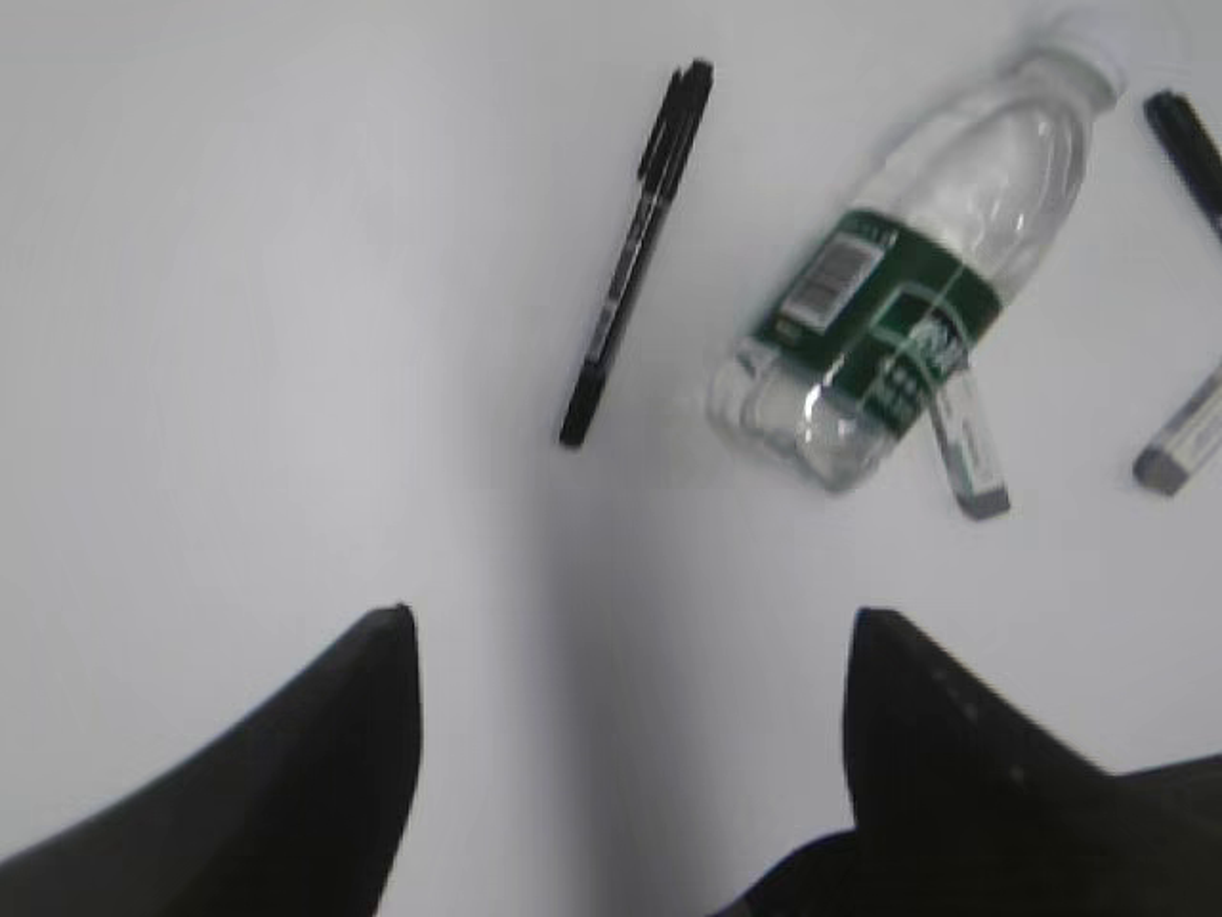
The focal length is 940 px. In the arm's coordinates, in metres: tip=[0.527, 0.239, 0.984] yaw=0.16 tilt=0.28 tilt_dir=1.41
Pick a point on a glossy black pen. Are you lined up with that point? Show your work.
Glossy black pen: pixel (669, 148)
Going straight down, the gripper lands at: (567, 456)
Error right in the picture ≈ 0.033 m
Error up in the picture ≈ 0.103 m
Picture right, in the arm's axes = (cos(yaw), sin(yaw)) = (cos(0.16), sin(0.16)) = (0.987, 0.159)
Picture up, in the arm's axes = (-sin(yaw), cos(yaw)) = (-0.159, 0.987)
Move = error right × picture right + error up × picture up = 0.033 × (0.987, 0.159) + 0.103 × (-0.159, 0.987) = (0.016, 0.107) m
Target = tip + move = (0.527, 0.239) + (0.016, 0.107) = (0.543, 0.346) m
Length of the move = √(0.016² + 0.107²) = 0.108 m
Lined up (within 0.02 m)? 0.108 ≥ 0.02, so no
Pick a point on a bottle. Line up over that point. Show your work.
Bottle: pixel (948, 230)
Going straight down, the gripper lands at: (567, 456)
Error right in the picture ≈ 0.107 m
Error up in the picture ≈ 0.073 m
Picture right, in the arm's axes = (cos(yaw), sin(yaw)) = (cos(0.16), sin(0.16)) = (0.987, 0.159)
Picture up, in the arm's axes = (-sin(yaw), cos(yaw)) = (-0.159, 0.987)
Move = error right × picture right + error up × picture up = 0.107 × (0.987, 0.159) + 0.073 × (-0.159, 0.987) = (0.094, 0.089) m
Target = tip + move = (0.527, 0.239) + (0.094, 0.089) = (0.621, 0.328) m
Length of the move = √(0.094² + 0.089²) = 0.129 m
Lined up before the move (within 0.02 m)? 0.129 ≥ 0.02, so no
